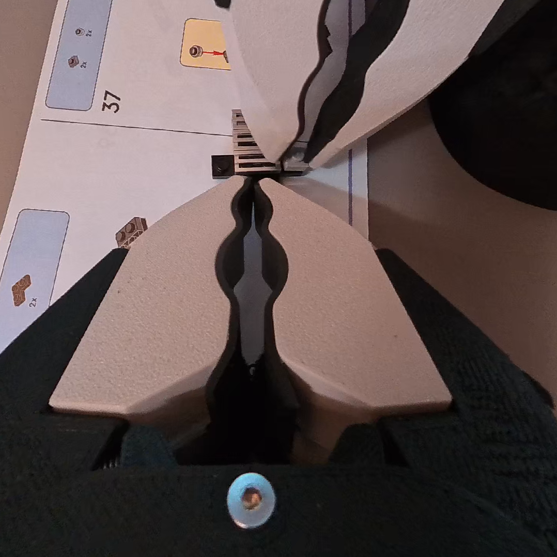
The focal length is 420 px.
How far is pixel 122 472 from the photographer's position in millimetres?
56

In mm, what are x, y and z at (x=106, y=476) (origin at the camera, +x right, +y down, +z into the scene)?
(-22, 24, 55)

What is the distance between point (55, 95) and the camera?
14.3cm

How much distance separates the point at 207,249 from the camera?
9.4cm

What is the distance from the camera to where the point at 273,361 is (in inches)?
3.11

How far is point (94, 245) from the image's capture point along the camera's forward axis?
0.455 feet

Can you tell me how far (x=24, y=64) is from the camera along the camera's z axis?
14.3 cm

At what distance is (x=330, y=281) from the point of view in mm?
88

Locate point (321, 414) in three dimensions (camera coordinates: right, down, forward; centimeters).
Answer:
(0.7, 2.1, 7.3)

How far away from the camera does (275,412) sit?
139mm

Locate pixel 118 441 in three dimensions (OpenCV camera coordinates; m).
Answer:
(-0.023, 0.022, 0.063)

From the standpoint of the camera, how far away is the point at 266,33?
90mm
